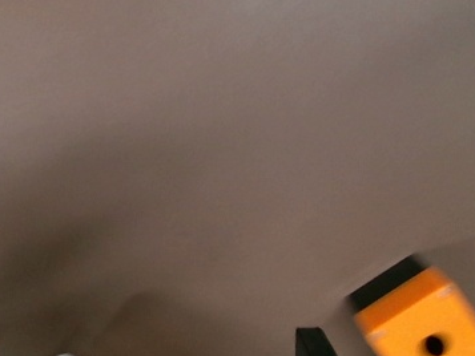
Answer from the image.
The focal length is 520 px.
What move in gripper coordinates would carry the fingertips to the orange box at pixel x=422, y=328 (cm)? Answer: right by 19.9, down by 10.2 and forward by 21.5
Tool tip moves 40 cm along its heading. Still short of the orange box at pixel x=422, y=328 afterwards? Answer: nope
